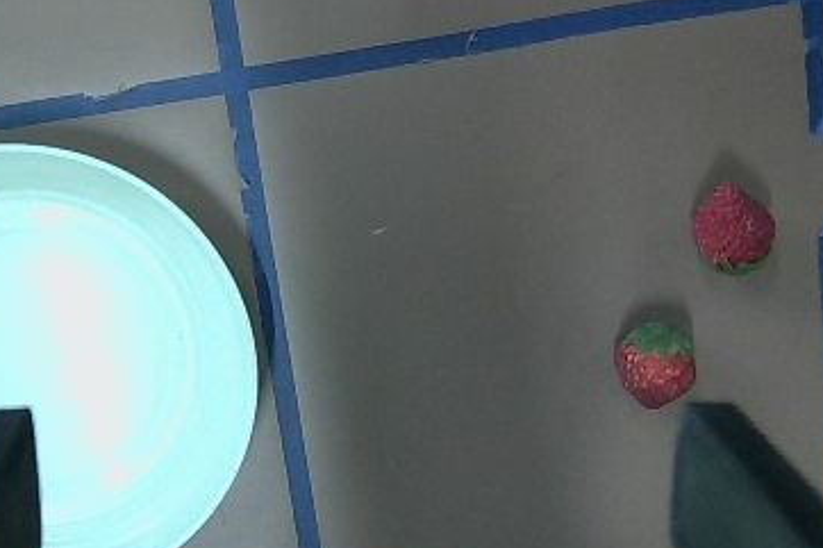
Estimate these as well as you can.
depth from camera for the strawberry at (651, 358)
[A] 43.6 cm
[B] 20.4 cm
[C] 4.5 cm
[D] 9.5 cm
[A]
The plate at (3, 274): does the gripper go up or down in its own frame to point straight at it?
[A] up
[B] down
[B]
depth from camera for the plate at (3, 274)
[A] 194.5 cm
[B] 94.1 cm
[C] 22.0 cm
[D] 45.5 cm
[D]
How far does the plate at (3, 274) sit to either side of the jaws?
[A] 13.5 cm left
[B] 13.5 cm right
[A]
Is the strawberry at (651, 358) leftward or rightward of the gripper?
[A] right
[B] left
[A]
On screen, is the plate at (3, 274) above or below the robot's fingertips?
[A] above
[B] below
[A]
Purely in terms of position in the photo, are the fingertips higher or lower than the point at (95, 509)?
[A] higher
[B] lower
[A]
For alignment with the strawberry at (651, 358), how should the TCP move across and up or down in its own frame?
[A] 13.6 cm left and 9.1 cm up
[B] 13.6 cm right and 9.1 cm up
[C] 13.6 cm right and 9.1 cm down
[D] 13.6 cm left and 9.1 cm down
[C]
